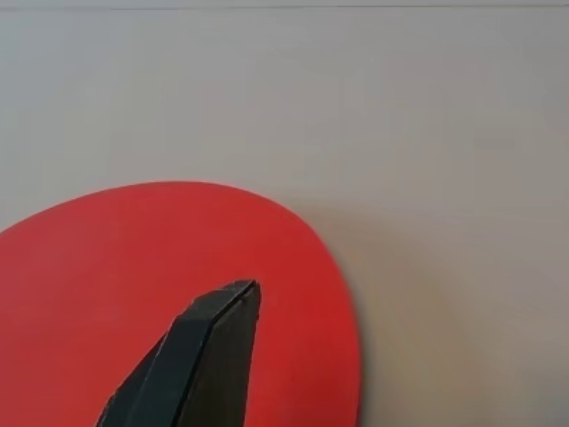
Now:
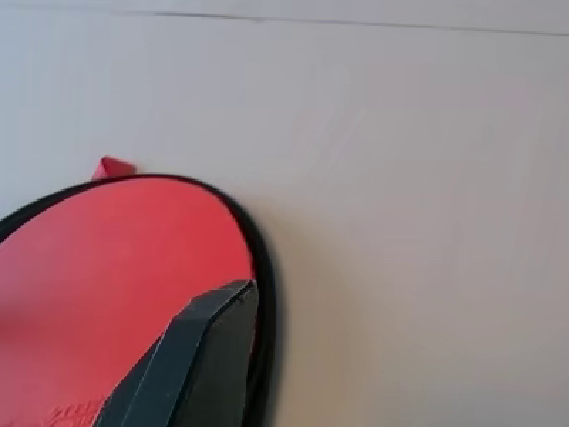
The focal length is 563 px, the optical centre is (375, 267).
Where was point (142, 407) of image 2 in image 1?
on the gripper
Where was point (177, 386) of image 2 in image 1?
on the gripper
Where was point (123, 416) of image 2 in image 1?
on the gripper
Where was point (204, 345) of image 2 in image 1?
on the gripper
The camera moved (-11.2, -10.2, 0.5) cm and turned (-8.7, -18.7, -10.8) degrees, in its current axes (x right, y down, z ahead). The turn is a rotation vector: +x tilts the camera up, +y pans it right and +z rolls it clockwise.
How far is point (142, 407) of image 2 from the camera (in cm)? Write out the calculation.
Match in image 1: it moves with the camera, so can't triangulate
Depth by eye ≈ 7.9 cm
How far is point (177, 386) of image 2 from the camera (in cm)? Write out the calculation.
Match in image 1: it moves with the camera, so can't triangulate
Depth by eye ≈ 8.3 cm
